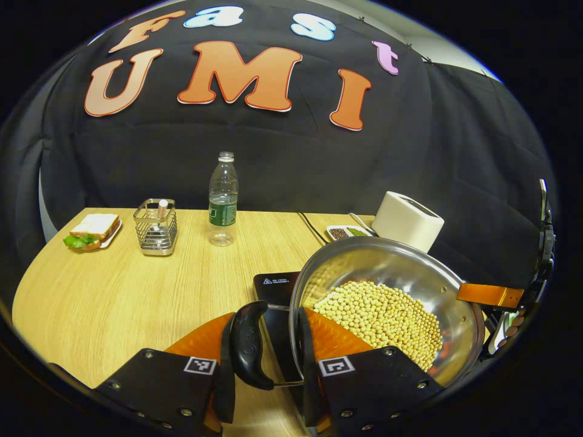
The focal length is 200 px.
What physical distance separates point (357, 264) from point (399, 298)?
9.1 cm

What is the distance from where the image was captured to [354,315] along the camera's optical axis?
0.616 ft

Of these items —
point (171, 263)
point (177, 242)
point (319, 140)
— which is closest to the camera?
point (171, 263)

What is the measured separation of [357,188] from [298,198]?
267 mm

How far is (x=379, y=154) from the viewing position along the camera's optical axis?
2.369ft

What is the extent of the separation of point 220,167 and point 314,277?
12.07 inches

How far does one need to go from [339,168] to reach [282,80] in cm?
42.0

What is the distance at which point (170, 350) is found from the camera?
0.198ft

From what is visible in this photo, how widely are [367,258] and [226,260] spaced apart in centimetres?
28.2

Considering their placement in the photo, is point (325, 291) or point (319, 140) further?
point (319, 140)

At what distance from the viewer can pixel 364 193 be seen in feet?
2.677

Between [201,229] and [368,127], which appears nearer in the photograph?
[201,229]

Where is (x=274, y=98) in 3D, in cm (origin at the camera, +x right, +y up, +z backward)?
(-4.0, 43.1, -50.4)

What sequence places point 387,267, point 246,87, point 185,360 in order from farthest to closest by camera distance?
point 246,87
point 387,267
point 185,360

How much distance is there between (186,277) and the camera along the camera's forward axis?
309 millimetres

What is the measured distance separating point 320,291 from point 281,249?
265mm

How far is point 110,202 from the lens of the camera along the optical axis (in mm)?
502

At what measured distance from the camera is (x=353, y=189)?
78.5cm

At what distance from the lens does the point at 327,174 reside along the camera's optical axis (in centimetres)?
71.0

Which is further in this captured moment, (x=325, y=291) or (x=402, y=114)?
(x=402, y=114)

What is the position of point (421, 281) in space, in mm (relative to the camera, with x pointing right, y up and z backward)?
(201, -104, -230)

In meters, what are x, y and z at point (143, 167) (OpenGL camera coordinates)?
(-0.488, 0.200, -0.491)

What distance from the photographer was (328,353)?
0.236 ft
